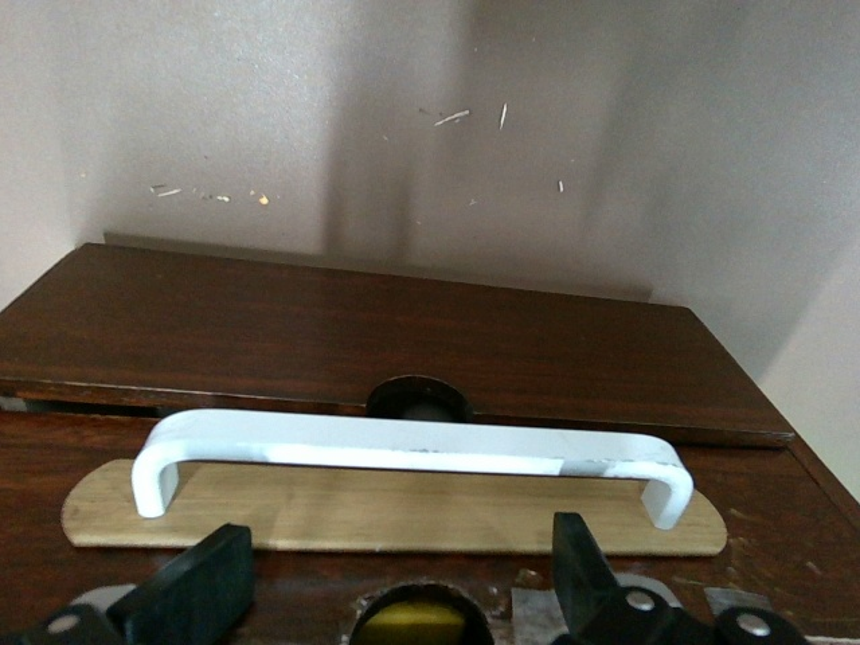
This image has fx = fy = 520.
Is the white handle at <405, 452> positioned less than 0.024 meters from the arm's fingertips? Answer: nope
